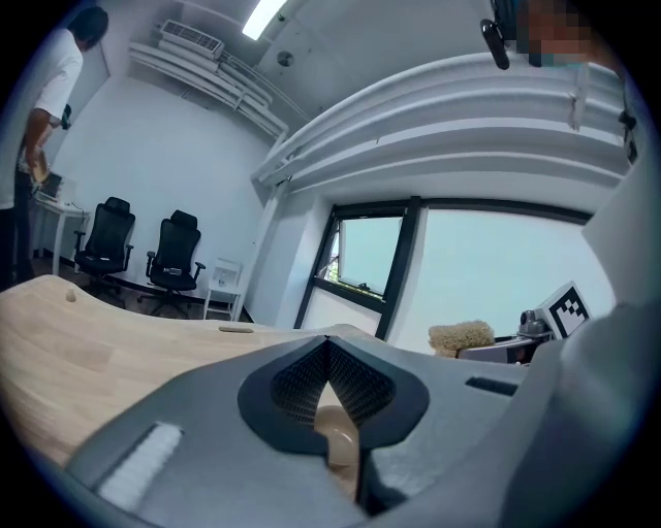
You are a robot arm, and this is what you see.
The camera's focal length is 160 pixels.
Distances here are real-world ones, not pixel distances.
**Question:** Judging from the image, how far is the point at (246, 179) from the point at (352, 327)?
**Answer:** Around 7.9 ft, point to point.

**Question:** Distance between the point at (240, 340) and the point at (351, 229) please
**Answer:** Somewhere around 5.2 ft.

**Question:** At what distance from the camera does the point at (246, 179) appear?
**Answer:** It's 6.6 ft away.

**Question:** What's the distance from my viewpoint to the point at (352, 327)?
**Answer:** It's roughly 2.9 ft from the lens.

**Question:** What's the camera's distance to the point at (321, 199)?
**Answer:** Roughly 5.5 ft.

